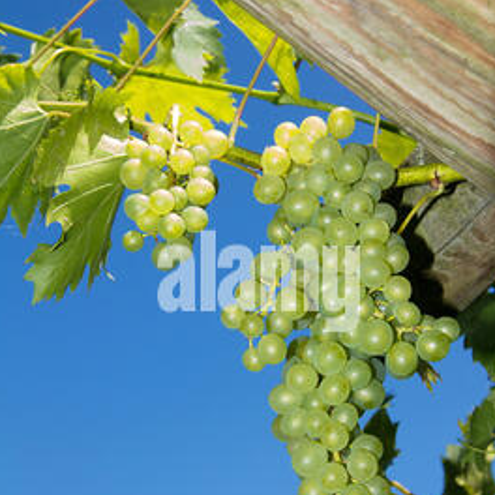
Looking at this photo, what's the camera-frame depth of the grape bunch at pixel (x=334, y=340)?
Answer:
22.6 inches from the camera.
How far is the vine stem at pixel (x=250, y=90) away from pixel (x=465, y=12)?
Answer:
7.6 inches
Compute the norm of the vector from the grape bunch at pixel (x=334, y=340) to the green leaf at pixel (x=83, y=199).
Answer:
About 6.1 inches apart.
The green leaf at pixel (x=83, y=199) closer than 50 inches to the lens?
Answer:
Yes.
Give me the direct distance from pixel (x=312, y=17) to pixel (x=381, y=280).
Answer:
That's roughly 5.2 inches.
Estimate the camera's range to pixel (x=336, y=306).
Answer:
That's 22.0 inches.
